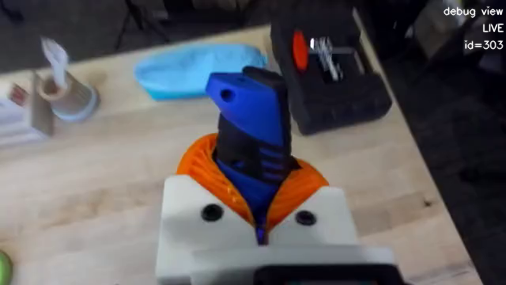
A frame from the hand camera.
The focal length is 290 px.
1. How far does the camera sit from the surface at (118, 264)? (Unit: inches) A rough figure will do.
That's 18 inches.
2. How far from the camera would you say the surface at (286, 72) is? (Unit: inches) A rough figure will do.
Its depth is about 21 inches.
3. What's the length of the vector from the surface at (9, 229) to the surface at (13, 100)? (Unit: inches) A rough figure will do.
Best guess: 8 inches.
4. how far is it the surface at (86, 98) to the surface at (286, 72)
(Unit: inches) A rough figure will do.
Close to 15 inches.
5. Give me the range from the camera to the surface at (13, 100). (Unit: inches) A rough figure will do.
Looks like 19 inches.
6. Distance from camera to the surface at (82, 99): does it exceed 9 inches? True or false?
True
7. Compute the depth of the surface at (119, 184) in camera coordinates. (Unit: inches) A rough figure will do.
Roughly 20 inches.
